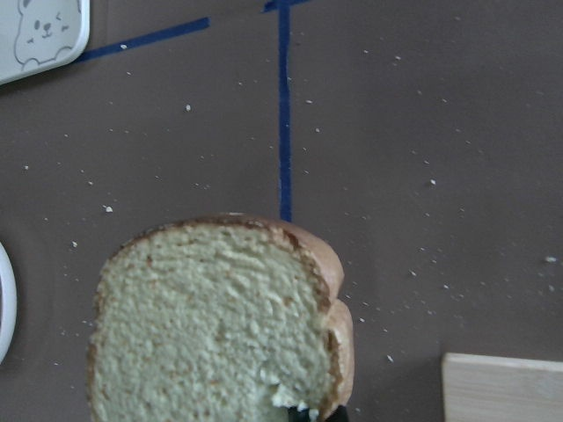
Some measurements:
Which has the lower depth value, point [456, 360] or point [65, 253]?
point [456, 360]
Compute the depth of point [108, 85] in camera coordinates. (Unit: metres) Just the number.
0.407
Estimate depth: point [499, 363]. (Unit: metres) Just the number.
0.239
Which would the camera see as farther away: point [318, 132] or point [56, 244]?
point [56, 244]
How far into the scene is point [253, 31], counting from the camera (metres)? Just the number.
0.340
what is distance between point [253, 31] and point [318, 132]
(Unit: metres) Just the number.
0.108
